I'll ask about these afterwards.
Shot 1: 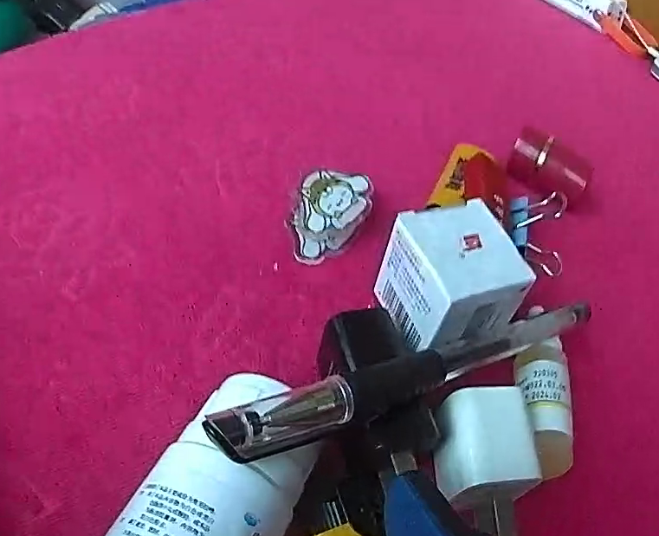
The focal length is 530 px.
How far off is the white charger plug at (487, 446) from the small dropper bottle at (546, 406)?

roughly 33 millimeters

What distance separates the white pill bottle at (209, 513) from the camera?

roughly 99 millimeters

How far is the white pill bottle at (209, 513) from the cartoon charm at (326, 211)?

roughly 124 millimeters

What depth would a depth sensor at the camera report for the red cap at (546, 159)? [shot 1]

roughly 240 millimeters

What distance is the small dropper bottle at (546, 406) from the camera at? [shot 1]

roughly 152 millimeters

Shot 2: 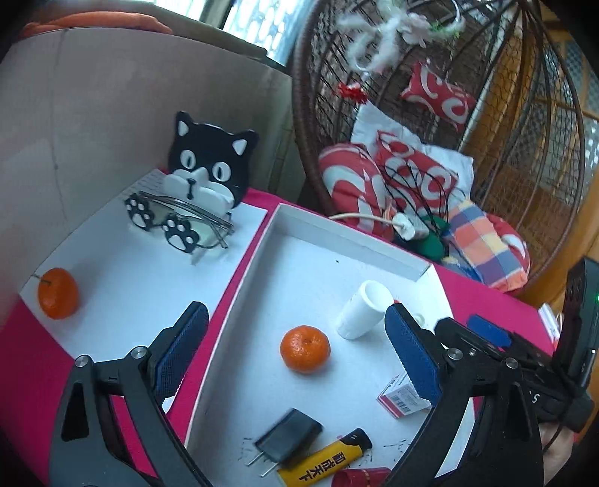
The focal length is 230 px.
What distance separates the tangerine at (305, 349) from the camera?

roughly 163 millimeters

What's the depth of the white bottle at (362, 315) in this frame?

roughly 187 millimeters

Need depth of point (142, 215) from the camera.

roughly 208 millimeters

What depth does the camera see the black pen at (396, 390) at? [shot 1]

roughly 126 millimeters

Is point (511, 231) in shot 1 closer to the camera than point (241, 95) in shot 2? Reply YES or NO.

YES

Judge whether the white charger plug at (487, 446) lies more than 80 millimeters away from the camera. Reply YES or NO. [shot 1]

YES

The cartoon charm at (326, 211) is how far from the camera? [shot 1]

roughly 198 millimeters

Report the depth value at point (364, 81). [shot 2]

roughly 441 millimeters

